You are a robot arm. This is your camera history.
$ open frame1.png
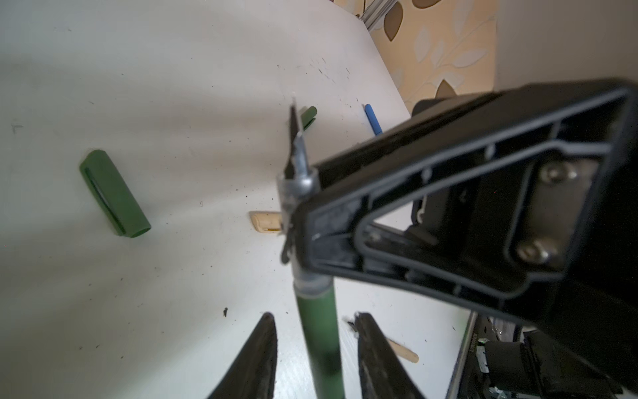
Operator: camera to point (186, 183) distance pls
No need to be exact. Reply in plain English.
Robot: The depth is 0.18 m.
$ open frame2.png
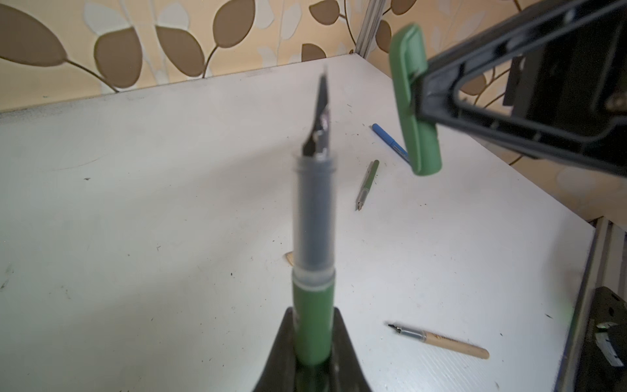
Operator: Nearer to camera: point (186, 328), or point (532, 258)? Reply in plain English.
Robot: Closer: point (186, 328)
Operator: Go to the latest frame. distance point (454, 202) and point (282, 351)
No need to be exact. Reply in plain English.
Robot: Looks like 0.43 m.
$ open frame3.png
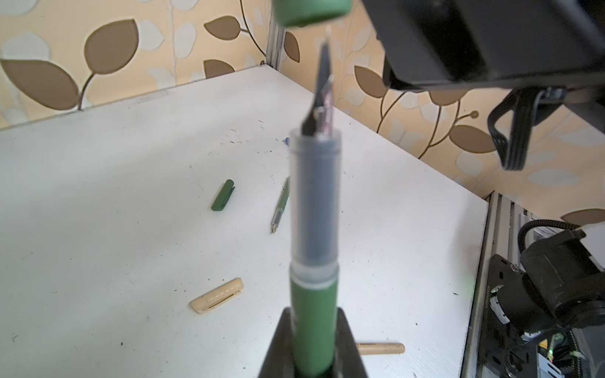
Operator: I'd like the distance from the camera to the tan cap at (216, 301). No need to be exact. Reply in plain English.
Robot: Its depth is about 0.30 m.
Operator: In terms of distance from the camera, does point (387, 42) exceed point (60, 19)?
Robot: No
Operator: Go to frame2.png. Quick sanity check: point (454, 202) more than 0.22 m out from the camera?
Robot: Yes
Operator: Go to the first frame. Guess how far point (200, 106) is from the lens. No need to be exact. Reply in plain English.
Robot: About 0.22 m from the camera.
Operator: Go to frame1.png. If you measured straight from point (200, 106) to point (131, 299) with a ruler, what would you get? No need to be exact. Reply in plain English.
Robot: I get 0.16 m.
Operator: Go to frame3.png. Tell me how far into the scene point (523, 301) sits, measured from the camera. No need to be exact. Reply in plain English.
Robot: Maybe 0.32 m.
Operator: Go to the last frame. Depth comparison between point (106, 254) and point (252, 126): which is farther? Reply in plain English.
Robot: That would be point (252, 126).
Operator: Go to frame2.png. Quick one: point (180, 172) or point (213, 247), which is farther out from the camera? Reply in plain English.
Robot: That would be point (180, 172).
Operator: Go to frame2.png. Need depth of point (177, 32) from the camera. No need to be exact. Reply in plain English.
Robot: 0.41 m, roughly.
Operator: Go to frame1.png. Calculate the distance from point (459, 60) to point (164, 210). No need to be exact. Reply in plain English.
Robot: It comes to 0.71 m.
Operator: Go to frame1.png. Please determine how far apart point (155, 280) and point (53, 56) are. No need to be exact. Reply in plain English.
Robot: 0.17 m or so.
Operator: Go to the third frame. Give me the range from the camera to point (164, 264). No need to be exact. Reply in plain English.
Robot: It's about 0.32 m away.
